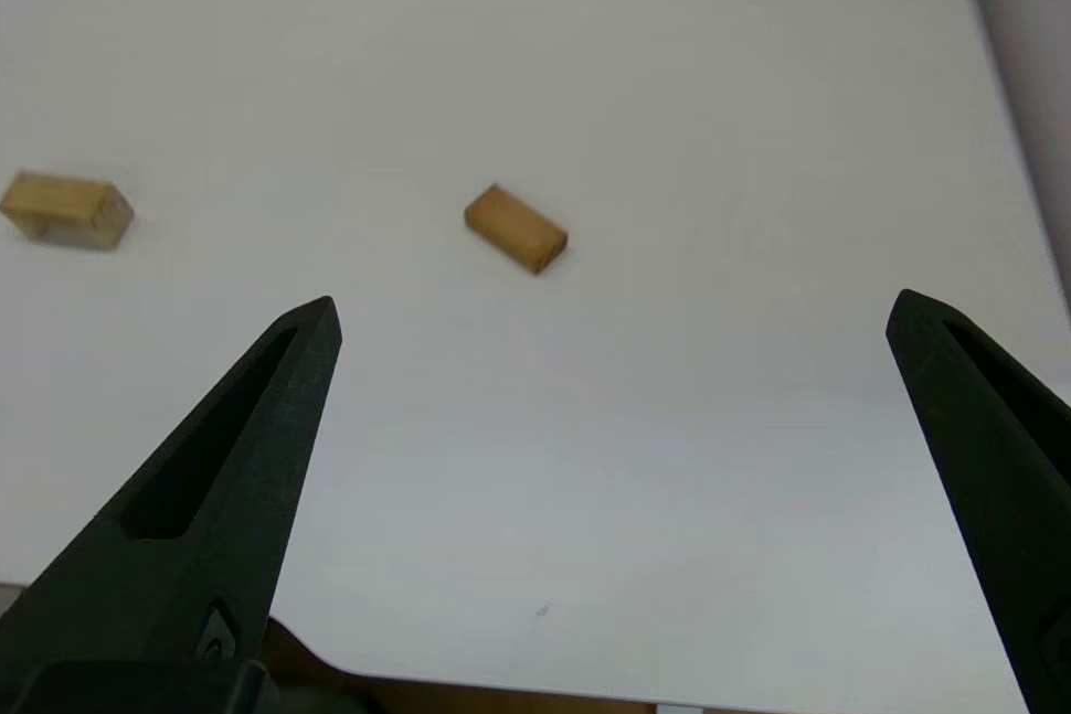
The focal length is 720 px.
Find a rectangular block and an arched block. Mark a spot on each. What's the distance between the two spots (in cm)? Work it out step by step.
Rectangular block: at (517, 230), depth ≈ 42.1 cm
Arched block: at (65, 209), depth ≈ 41.1 cm
Gap in the image plane ≈ 26.2 cm
Depth gap = 42.1 - 41.1 = 1.0 cm
Straight-line distance = sqrt(gap in the image plane^2 + depth gap^2) = sqrt(26.2^2 + 1.0^2) = 26.2 cm
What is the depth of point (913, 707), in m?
0.318
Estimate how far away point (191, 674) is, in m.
0.060
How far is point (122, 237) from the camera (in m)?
0.437
